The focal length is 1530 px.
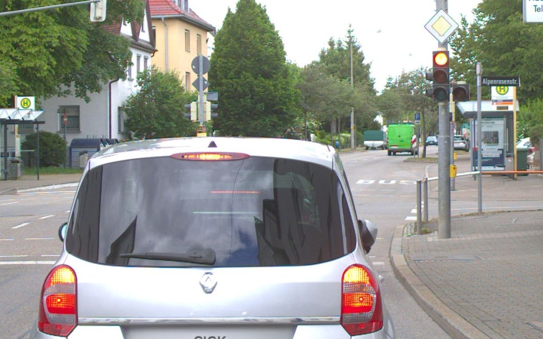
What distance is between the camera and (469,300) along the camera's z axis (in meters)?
14.5

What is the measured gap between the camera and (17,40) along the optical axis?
64805mm

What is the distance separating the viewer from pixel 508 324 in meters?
12.3

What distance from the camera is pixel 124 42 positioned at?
72296mm

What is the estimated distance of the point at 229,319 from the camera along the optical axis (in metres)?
6.51

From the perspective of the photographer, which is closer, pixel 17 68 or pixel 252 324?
pixel 252 324

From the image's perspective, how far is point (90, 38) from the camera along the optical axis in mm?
67566

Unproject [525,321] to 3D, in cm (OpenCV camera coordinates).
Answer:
(209, 124, 1255)

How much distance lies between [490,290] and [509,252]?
5.48m

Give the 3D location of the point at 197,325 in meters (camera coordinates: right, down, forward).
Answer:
(-0.32, 0.66, 6.48)

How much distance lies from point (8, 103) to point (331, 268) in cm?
5953

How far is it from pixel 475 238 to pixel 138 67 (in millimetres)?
55100

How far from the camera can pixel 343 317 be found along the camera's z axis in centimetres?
654

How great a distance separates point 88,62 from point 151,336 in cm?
6299

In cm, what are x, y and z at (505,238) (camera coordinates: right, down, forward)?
(364, 107, 2370)

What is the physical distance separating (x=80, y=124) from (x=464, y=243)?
179 ft

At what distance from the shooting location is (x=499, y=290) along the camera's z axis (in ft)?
50.1

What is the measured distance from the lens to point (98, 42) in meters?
68.3

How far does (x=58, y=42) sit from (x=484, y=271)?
161 ft
